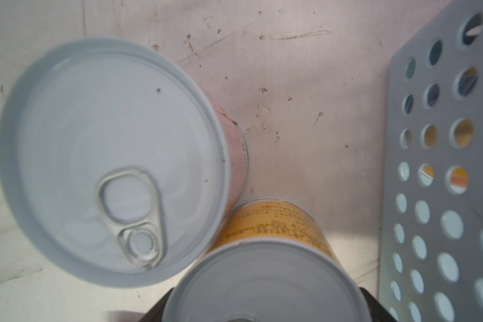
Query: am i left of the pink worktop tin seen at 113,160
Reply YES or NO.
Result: NO
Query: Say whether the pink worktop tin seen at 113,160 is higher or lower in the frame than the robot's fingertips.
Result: higher
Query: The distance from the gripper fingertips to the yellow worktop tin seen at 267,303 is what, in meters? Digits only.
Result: 0.024
